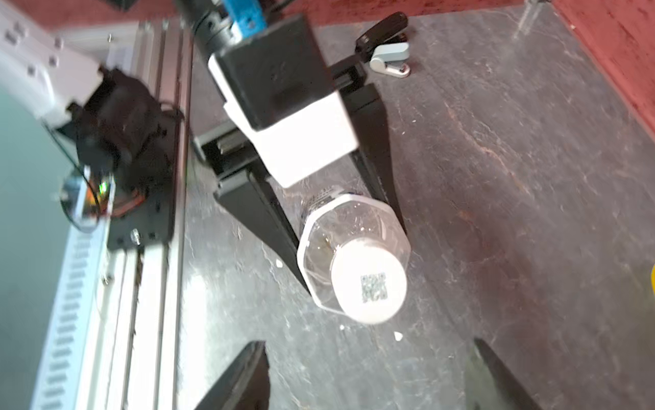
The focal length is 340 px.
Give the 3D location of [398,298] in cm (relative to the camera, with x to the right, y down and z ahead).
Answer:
(2.9, 3.5, 14.1)

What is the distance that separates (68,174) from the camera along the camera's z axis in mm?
497

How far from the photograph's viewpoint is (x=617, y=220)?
435mm

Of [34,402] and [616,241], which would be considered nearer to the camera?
[34,402]

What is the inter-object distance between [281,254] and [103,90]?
28.9 cm

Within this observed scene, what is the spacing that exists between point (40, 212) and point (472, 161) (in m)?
0.574

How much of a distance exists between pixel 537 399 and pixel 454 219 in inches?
7.84

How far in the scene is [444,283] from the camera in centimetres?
41.4

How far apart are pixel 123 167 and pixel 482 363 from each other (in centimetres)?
44.8

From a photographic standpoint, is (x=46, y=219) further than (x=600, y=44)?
No

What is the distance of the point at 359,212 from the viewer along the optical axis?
18.3cm

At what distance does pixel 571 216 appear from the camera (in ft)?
1.447

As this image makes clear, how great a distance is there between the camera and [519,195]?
45.7 cm

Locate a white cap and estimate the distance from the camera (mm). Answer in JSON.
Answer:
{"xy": [369, 279], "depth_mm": 140}

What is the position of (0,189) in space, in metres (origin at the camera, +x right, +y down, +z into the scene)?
(-0.418, -0.022, 0.489)

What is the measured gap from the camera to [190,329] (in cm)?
41.0

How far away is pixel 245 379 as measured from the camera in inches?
3.43

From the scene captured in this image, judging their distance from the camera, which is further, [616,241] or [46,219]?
[46,219]
